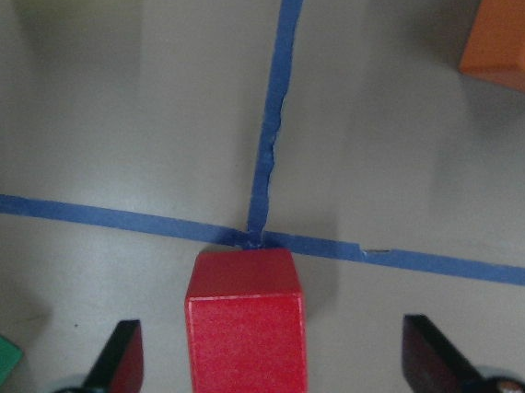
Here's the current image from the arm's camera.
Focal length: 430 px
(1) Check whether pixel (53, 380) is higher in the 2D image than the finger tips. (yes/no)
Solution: No.
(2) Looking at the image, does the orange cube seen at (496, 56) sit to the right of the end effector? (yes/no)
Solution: yes
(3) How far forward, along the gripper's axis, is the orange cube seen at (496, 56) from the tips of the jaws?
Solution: Around 23 millimetres forward.
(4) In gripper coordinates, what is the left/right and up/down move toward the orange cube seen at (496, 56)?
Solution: It's 94 millimetres right and 105 millimetres up.
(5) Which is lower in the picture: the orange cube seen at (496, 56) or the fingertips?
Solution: The fingertips are lower in the picture.
